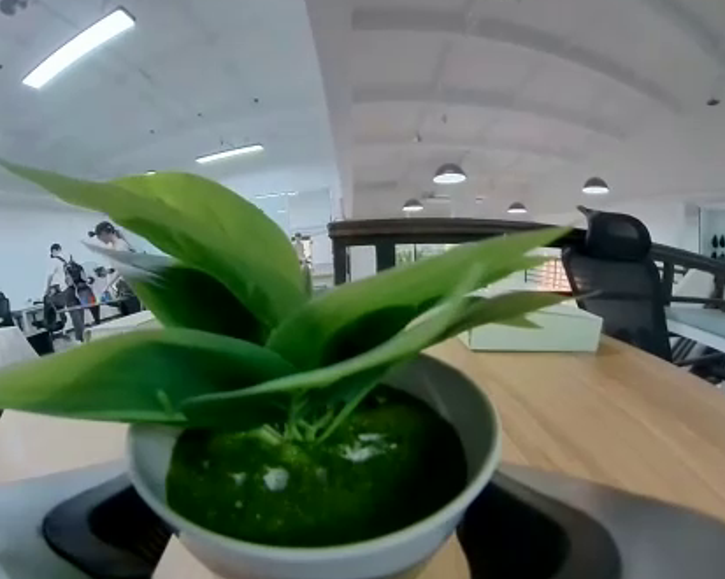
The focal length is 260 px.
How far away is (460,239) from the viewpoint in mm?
856

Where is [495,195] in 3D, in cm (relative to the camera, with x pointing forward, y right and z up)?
(658.8, 342.5, 243.9)

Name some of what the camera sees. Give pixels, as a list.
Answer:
- small white pot [313,565]

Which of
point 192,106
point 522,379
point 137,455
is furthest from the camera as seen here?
point 192,106

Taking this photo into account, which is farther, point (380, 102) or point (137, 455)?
point (380, 102)

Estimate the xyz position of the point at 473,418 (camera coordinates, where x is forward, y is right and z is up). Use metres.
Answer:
(0.095, 0.045, -0.049)

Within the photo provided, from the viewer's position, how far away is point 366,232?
32.47 inches

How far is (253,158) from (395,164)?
2945mm

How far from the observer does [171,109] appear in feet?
10.605

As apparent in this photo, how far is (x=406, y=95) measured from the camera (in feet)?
12.350

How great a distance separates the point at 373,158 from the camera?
5.449 m

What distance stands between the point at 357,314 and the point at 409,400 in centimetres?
4.9

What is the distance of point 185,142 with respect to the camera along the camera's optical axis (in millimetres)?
4230

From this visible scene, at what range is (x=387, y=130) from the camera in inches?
181.89

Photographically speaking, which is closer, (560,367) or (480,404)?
(480,404)

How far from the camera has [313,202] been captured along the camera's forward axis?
528.4 cm

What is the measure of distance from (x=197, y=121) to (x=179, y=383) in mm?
5486

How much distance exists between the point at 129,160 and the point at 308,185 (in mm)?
3850
